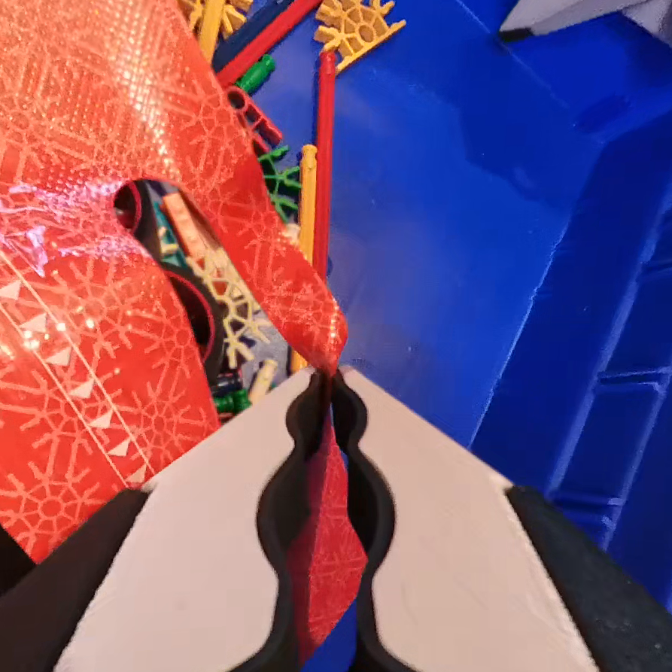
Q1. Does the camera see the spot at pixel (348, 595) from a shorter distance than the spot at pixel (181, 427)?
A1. no

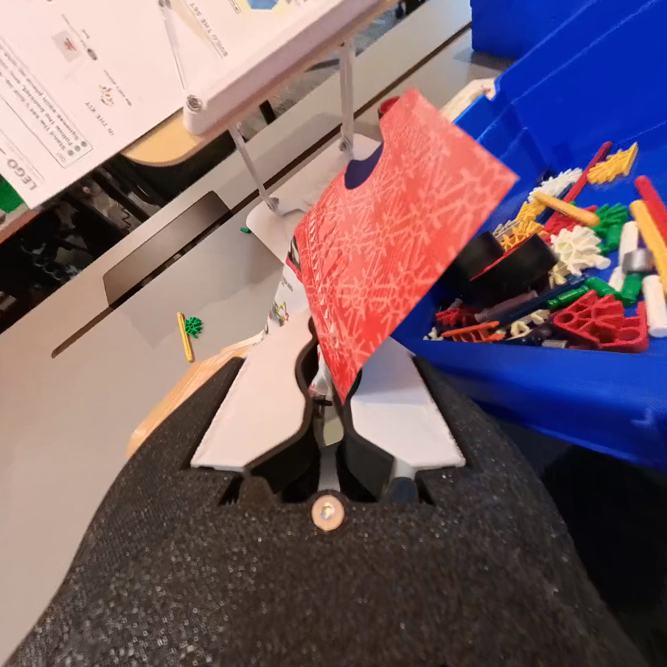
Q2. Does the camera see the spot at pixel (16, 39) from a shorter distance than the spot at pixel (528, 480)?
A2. no

